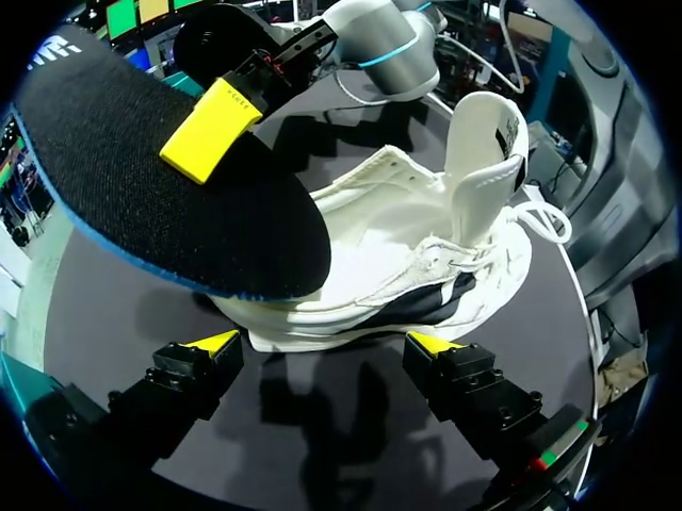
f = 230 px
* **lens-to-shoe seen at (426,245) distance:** 8.7 cm
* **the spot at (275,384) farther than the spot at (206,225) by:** 8.9 cm
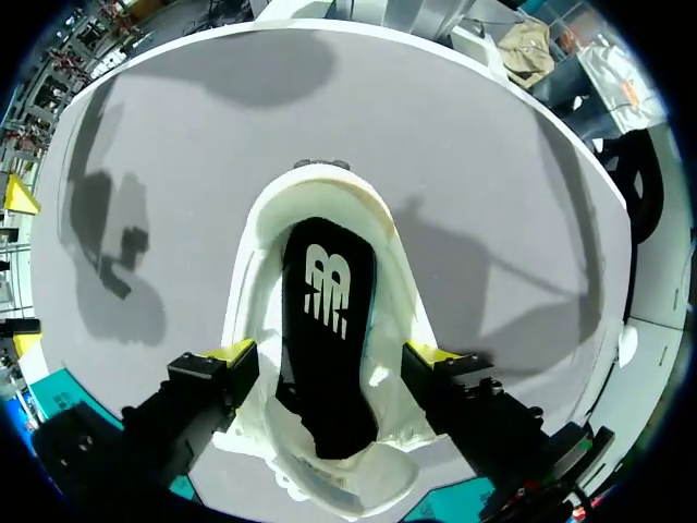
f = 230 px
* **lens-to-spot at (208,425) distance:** 4.9 cm
